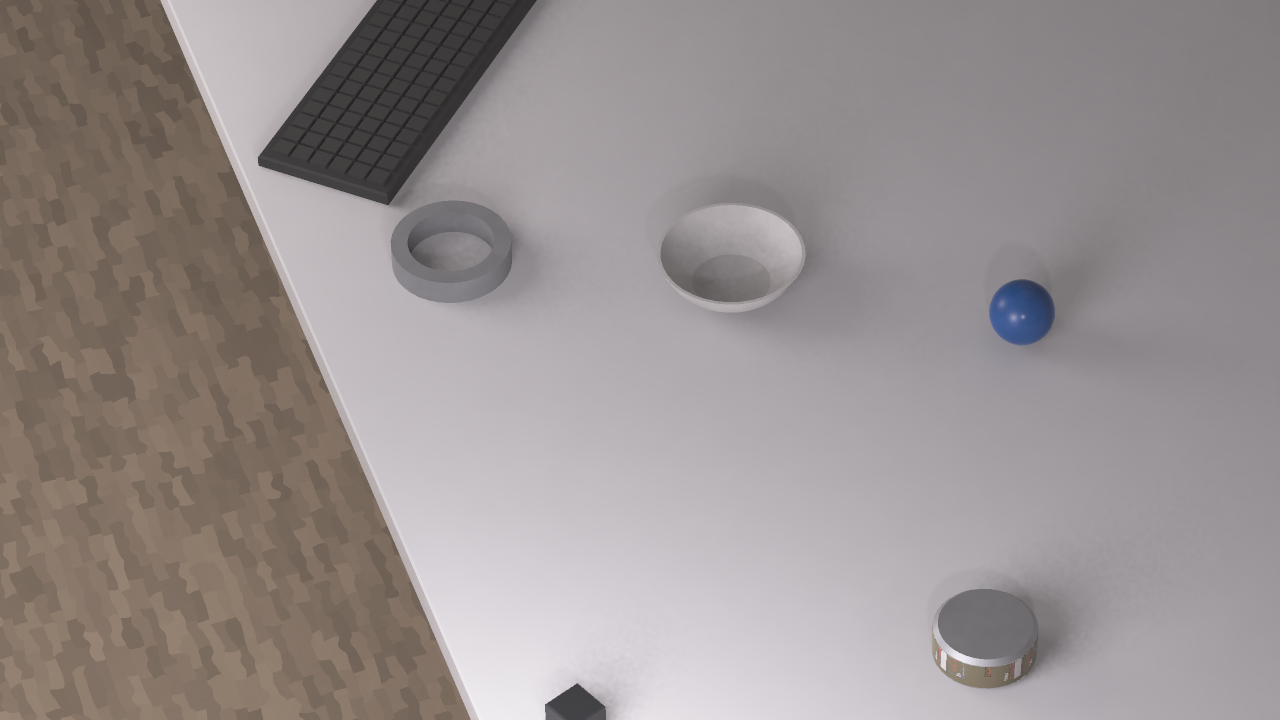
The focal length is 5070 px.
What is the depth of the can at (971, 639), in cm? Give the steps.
Actual size ≈ 8.4 cm
Edges: (932, 639), (1037, 639)
Size in pixels = 1037 − 932 = 105 px
Depth = focal length × actual size / size in pixels = 5070 × 8.4 / 105 = 405.6 cm
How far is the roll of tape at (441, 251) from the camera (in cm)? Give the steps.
Actual size ≈ 10.5 cm
Edges: (391, 251), (511, 251)
Size in pixels = 511 − 391 = 120 px
Depth = focal length × actual size / size in pixels = 5070 × 10.5 / 120 = 443.6 cm
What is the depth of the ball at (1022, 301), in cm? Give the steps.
Actual size ≈ 5.5 cm
Edges: (1022, 279), (1022, 344)
Size in pixels = 344 − 279 = 65 px
Depth = focal length × actual size / size in pixels = 5070 × 5.5 / 65 = 429.0 cm
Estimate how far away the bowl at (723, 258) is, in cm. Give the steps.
Actual size ≈ 12.8 cm
Edges: (657, 258), (804, 258)
Size in pixels = 804 − 657 = 147 px
Depth = focal length × actual size / size in pixels = 5070 × 12.8 / 147 = 441.5 cm
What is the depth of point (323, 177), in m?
4.507
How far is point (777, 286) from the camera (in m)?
4.401
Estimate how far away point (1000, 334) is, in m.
4.338
